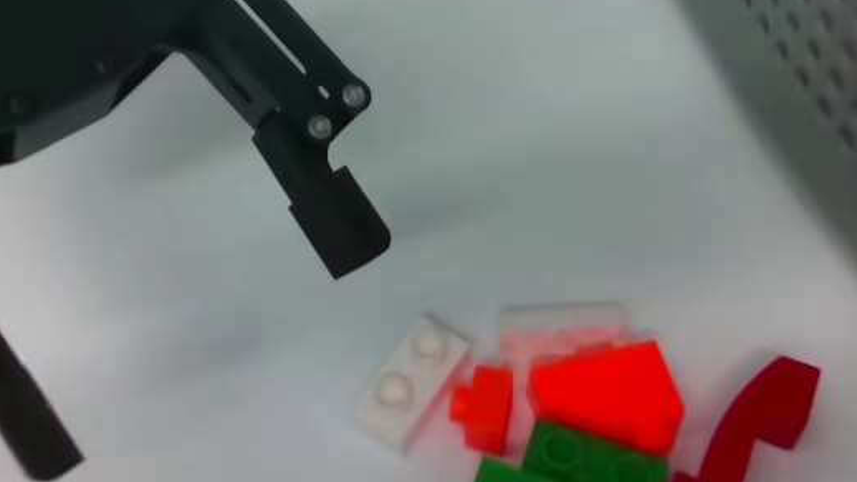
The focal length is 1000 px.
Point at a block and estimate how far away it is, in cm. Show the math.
Pixel: (417, 376)
Edges: (373, 436), (449, 329)
Size in pixels = sqrt((449 - 373)**2 + (436 - 329)**2) = 131 px
True size ~ 3.3 cm
Depth = focal length * true size / size in pixels = 1000 * 3.3 / 131 = 25.2 cm
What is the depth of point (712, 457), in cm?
22.4
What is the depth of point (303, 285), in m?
0.274
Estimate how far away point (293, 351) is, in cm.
26.2
